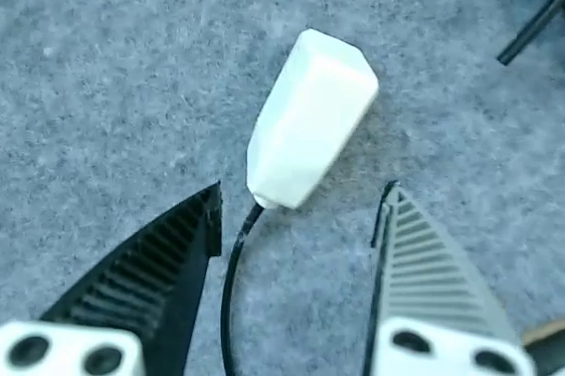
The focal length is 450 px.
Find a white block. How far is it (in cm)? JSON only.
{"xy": [313, 117], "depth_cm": 12.8}
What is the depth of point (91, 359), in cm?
7.2
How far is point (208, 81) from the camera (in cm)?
16.2
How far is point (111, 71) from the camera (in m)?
0.167
